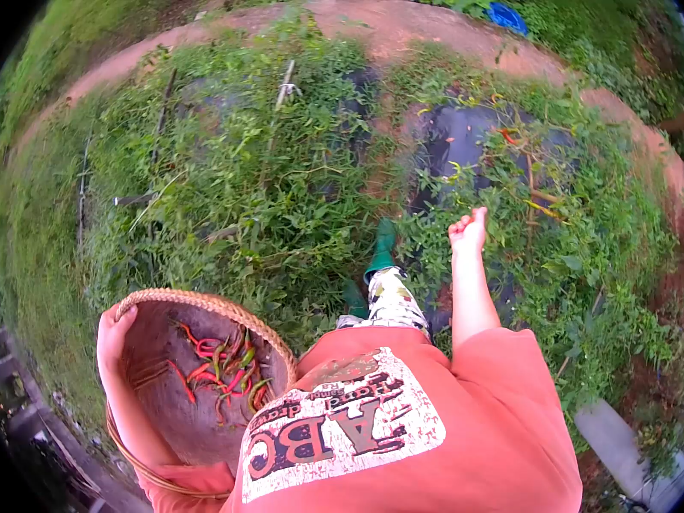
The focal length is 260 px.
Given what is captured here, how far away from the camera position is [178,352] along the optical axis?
0.488 m

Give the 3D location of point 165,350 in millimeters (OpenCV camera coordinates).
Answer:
(-403, 211, 469)

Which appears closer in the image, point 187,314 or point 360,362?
point 360,362

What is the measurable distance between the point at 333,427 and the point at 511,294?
1.060 m

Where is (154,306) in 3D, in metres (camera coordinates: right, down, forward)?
(-0.360, 0.095, 0.404)

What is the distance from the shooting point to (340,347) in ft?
1.480

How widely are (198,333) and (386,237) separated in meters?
0.875

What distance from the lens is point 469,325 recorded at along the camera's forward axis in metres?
0.377

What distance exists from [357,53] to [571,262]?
1205 millimetres

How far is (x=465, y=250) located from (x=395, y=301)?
28.3 cm

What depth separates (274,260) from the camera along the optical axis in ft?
2.130

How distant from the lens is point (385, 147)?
42.55 inches

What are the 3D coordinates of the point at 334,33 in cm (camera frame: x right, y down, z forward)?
(-6.0, -106.0, 92.1)

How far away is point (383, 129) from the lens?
1074mm

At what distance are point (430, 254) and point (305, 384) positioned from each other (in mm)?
619

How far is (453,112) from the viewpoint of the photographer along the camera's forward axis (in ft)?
3.027

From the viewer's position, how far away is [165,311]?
448 mm

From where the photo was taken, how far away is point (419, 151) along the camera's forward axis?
3.499ft

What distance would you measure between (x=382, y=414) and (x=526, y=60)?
65.27 inches
